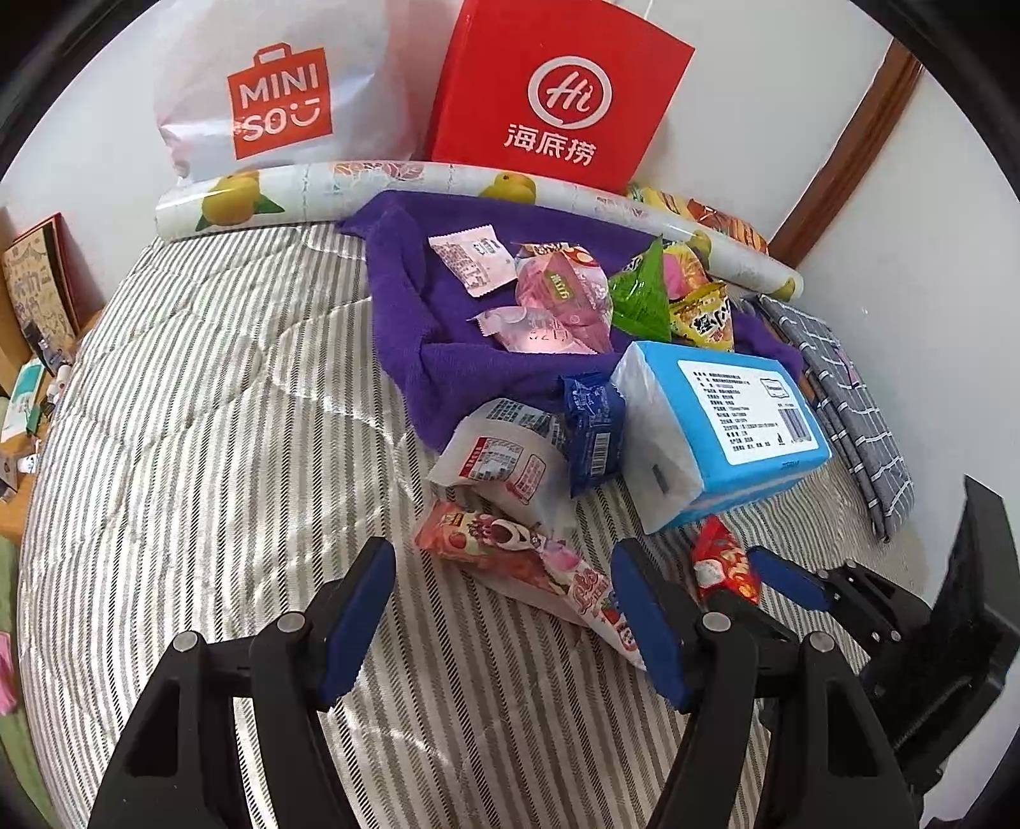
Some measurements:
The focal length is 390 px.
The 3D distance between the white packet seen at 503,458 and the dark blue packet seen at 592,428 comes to 4 cm.
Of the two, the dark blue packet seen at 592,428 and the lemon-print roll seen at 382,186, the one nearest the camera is the dark blue packet.
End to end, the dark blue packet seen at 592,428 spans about 6 cm.
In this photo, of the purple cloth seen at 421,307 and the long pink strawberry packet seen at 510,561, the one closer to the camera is the long pink strawberry packet.
